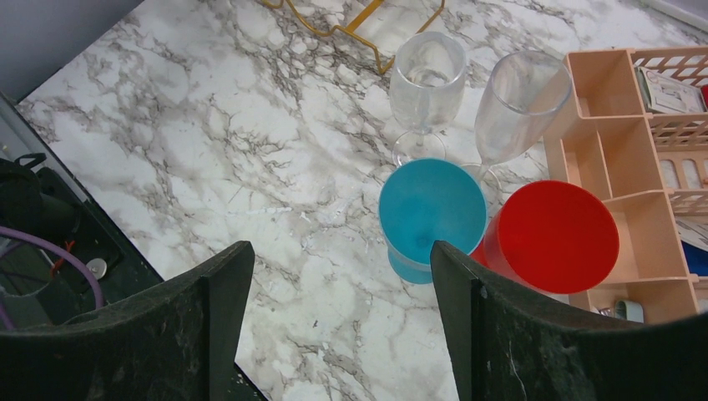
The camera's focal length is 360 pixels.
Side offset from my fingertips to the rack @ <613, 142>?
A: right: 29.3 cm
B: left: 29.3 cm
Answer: A
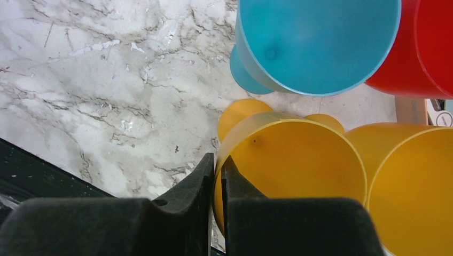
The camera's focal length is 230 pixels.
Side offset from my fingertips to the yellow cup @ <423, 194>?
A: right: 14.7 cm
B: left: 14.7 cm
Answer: A
